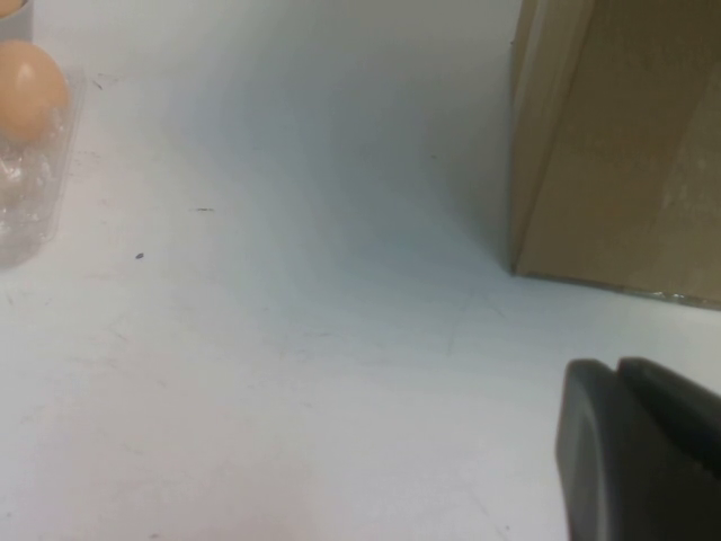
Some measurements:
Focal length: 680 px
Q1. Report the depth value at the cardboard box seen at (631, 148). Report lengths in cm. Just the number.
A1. 28.4

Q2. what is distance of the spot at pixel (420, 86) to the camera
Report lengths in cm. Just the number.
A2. 45.8

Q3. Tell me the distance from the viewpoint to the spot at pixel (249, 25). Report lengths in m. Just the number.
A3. 0.513

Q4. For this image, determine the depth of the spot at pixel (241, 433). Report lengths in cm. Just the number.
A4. 25.2

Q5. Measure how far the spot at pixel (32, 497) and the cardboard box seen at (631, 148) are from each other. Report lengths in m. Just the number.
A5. 0.262

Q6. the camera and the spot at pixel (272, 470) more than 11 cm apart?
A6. Yep

